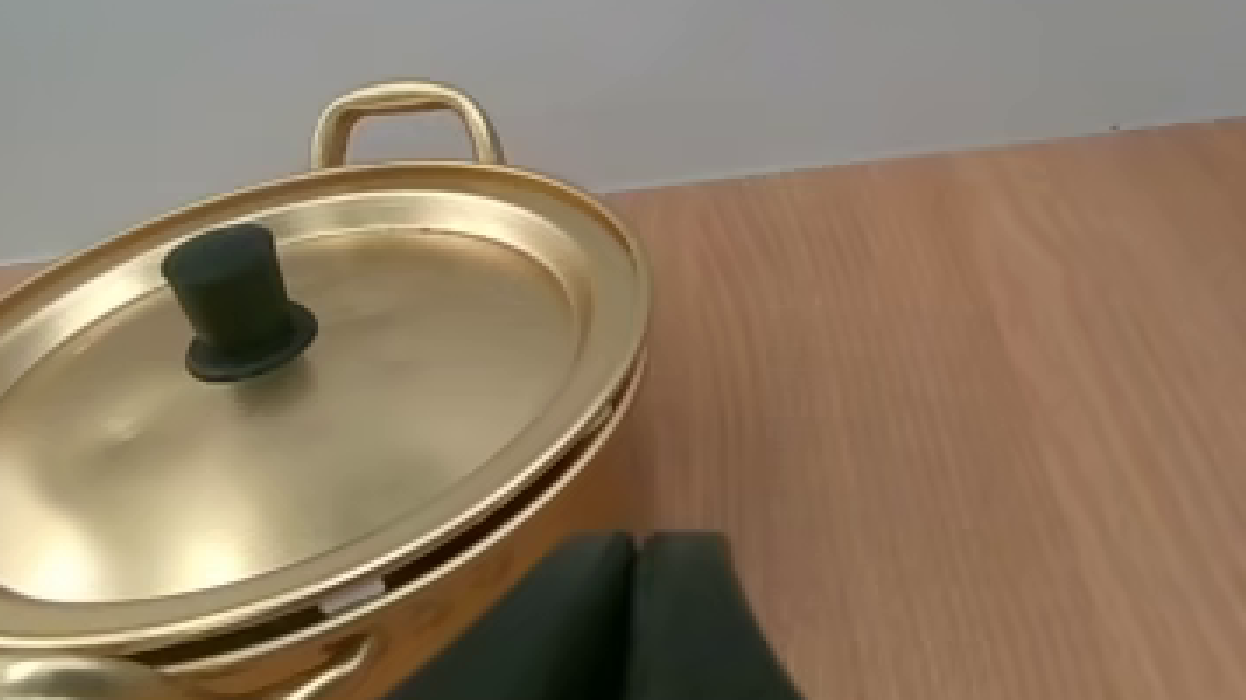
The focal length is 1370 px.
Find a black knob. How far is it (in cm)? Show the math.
Position in the image: (236, 302)
Edge pixels: (223, 229), (259, 375)
Size in the image = √((259 - 223)² + (375 - 229)²) = 150 px
True size ≈ 3.0 cm
Depth = focal length × true size / size in the image = 1370 × 3.0 / 150 = 27.4 cm
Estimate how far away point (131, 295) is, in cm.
32.4
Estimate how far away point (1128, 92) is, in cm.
49.3
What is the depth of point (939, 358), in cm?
38.9
